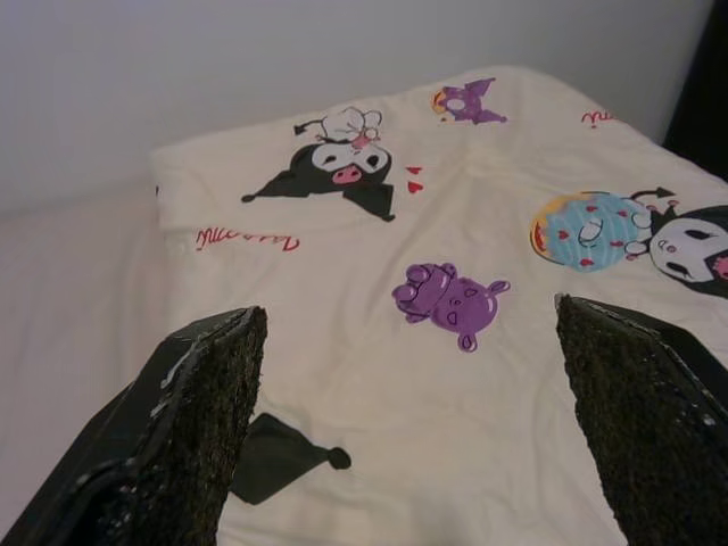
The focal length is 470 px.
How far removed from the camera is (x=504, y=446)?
1.169 feet

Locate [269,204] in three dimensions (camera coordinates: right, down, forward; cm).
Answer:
(-13.0, -9.1, 61.6)

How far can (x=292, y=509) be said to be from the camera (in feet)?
1.096

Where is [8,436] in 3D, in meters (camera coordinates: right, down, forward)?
(-0.361, 0.165, 0.461)

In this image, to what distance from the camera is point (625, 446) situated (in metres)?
0.078

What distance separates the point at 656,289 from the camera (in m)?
0.451

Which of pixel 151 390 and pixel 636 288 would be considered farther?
pixel 636 288

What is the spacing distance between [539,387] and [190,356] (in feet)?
1.227

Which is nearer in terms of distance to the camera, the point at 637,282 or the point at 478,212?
the point at 637,282

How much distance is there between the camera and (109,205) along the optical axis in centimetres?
77.5

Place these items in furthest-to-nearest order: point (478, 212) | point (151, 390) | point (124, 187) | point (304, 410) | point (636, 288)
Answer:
point (124, 187) → point (478, 212) → point (636, 288) → point (304, 410) → point (151, 390)

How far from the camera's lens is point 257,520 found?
0.329 metres

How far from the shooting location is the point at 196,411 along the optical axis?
69mm

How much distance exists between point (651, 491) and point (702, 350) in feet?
0.075

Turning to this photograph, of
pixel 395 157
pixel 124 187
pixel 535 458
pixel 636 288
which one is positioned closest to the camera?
pixel 535 458

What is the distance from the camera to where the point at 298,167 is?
0.667 metres

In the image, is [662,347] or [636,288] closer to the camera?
[662,347]

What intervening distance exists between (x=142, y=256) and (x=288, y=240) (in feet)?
0.801

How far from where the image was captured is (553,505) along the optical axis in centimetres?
32.1

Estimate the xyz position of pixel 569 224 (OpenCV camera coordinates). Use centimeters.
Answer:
(23.5, -5.6, 53.3)

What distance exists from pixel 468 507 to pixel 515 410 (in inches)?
3.60

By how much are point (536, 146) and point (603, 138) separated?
89mm

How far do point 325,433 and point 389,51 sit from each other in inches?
27.15
